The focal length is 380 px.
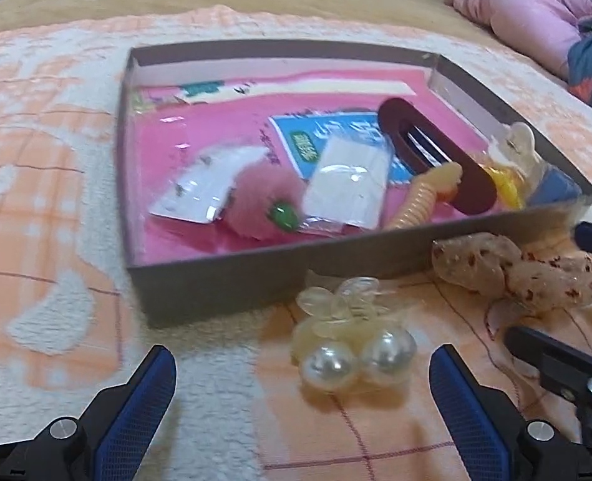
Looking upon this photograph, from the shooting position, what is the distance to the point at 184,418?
119 mm

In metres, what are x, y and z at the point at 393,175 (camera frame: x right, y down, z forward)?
(0.062, -0.042, 0.239)

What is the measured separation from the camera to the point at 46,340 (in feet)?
0.428

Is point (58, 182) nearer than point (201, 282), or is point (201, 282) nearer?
point (201, 282)

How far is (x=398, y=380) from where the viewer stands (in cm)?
13.0

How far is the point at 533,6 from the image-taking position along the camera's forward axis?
0.650 metres

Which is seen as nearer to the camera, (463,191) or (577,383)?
(577,383)

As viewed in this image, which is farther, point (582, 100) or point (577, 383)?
point (582, 100)

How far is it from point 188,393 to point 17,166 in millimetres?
188

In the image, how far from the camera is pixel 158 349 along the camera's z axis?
0.111 m

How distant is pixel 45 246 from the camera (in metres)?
0.164

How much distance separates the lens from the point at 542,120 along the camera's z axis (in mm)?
378

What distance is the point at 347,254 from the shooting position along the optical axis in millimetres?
149

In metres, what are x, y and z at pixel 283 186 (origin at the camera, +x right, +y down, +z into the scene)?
(-0.006, -0.024, 0.170)

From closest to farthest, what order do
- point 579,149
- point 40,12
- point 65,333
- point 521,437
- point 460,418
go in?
point 521,437 < point 460,418 < point 65,333 < point 579,149 < point 40,12

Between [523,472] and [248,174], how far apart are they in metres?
0.152

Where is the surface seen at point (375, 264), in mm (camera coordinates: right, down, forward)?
(34, 10, 162)

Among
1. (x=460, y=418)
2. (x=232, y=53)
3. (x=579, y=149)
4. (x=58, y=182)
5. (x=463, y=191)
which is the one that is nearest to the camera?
(x=460, y=418)

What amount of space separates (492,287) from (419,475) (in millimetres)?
90

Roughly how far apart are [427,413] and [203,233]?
12.8 centimetres

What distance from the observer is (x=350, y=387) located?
135 millimetres

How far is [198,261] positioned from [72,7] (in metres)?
0.727

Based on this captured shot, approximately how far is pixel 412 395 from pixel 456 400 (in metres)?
0.049
